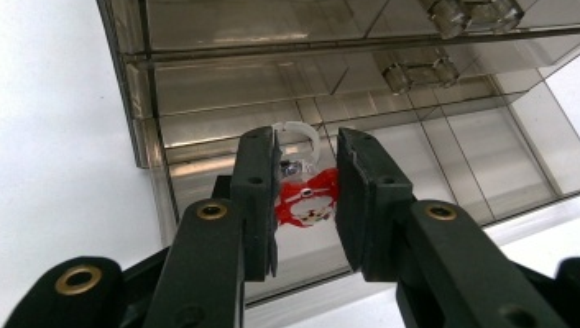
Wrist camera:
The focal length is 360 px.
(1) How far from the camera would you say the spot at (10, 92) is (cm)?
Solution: ~15.2 cm
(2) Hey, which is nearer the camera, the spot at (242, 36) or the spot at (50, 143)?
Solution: the spot at (242, 36)
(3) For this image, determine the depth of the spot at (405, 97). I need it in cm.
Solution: ~20.9 cm
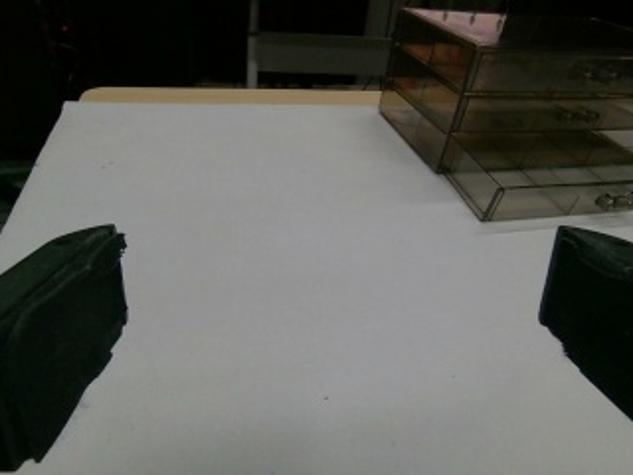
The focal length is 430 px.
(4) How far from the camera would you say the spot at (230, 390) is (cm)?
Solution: ~18.9 cm
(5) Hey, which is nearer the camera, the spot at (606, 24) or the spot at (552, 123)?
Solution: the spot at (552, 123)
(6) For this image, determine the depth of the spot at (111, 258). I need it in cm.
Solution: ~8.2 cm
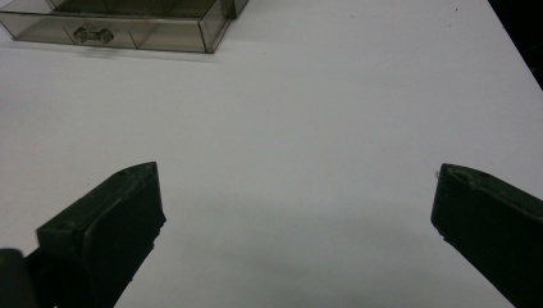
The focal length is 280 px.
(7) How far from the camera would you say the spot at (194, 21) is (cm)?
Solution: ~22.7 cm
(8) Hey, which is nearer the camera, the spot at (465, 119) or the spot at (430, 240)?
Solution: the spot at (430, 240)
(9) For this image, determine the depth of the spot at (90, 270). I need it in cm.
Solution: ~5.4 cm
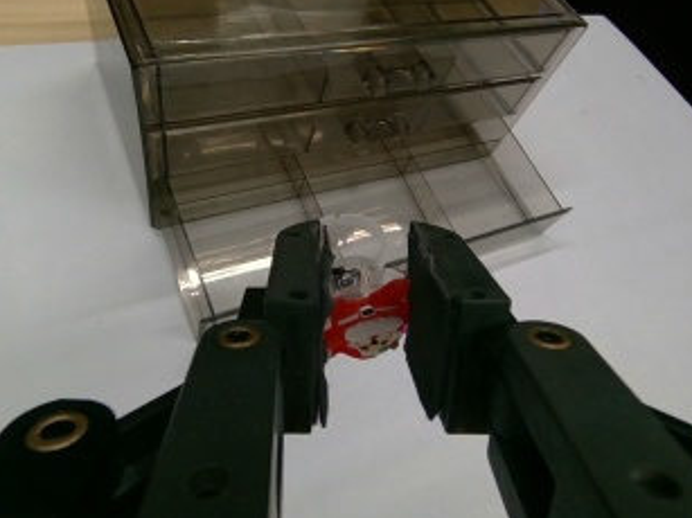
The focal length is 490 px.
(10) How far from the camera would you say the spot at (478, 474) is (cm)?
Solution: ~22.9 cm
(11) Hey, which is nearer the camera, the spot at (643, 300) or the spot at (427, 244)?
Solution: the spot at (427, 244)
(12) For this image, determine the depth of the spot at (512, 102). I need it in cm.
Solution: ~29.5 cm
